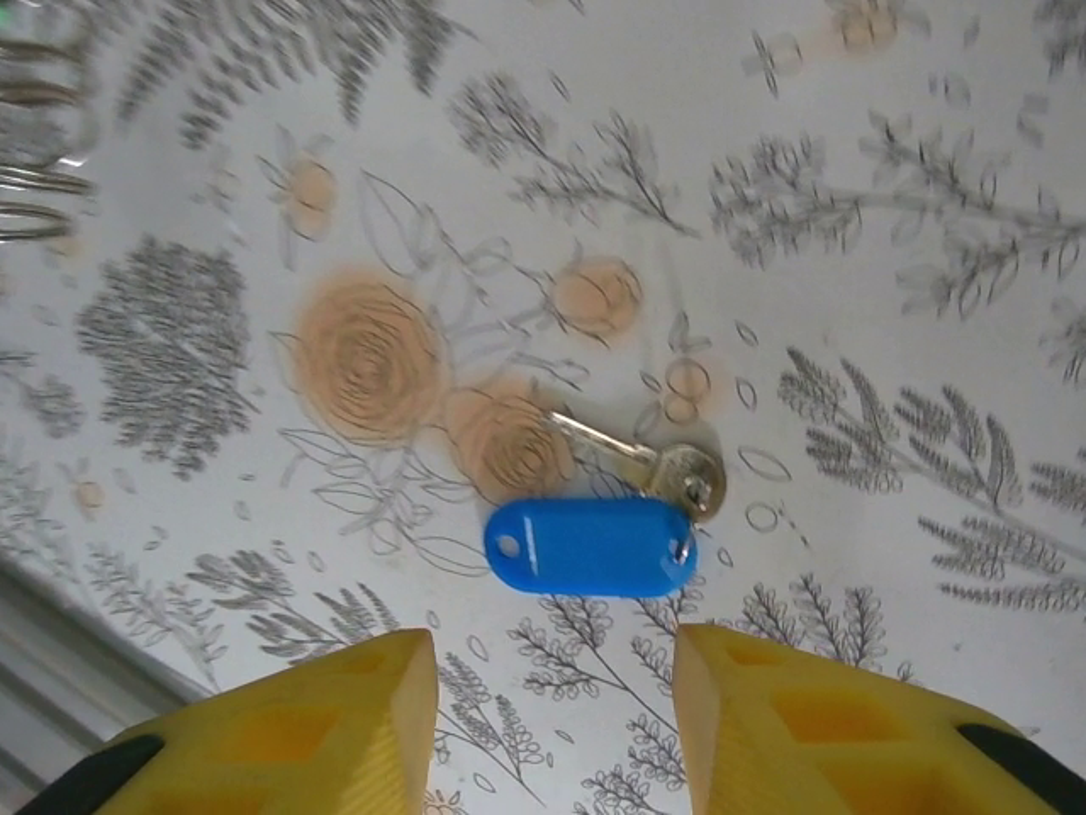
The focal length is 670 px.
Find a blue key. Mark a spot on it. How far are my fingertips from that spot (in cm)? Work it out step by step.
Where the fingertips would meet: pixel (556, 659), depth: about 9.3 cm
Blue key: pixel (604, 547), depth: about 14.1 cm
Ahead = object depth - fingertip depth = 14.1 - 9.3 = 4.8 cm
Right of the fingertips: about 1.1 cm
Down from the fingertips: about -0.6 cm
Distance = sqrt(ahead^2 + right^2 + down^2) = sqrt(4.8^2 + 1.1^2 + (-0.6)^2) = 5.0 cm
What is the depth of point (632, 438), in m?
0.143
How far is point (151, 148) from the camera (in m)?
0.166
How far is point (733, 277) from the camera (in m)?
0.132
